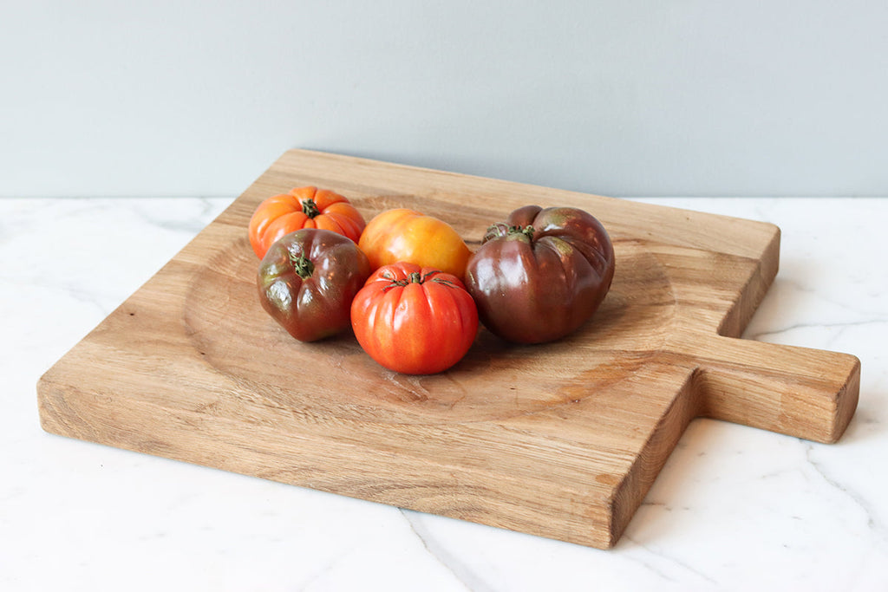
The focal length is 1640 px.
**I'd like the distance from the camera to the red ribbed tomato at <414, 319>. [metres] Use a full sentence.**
From the lens, the red ribbed tomato at <414, 319> is about 0.905 m away.

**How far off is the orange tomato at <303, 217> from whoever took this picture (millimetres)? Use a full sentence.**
The camera sees the orange tomato at <303, 217> at a depth of 1010 mm.

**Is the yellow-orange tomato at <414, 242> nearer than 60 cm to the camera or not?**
No

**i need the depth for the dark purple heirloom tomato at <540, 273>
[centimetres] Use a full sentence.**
The dark purple heirloom tomato at <540, 273> appears at a camera distance of 91.8 cm.

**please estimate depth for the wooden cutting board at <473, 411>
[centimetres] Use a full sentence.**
Measured from the camera, the wooden cutting board at <473, 411> is 89.9 cm away.

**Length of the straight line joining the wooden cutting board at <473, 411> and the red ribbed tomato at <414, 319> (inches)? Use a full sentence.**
Going straight from the wooden cutting board at <473, 411> to the red ribbed tomato at <414, 319> covers 2.4 in.

